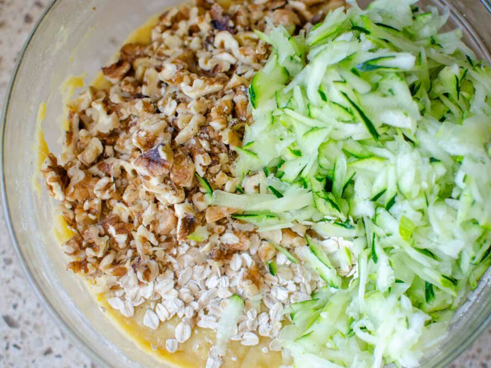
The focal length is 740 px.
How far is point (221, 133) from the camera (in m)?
0.286
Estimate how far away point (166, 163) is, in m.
0.278
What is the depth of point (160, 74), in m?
0.301
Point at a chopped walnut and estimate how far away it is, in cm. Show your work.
Location: (54, 177)
Edges: (48, 154), (62, 200)
Apparent size = sqrt((62 - 48)^2 + (200 - 154)^2) = 48 px
True size ≈ 1.9 cm
Depth = focal length * true size / apparent size = 740 * 1.9 / 48 = 29.3 cm
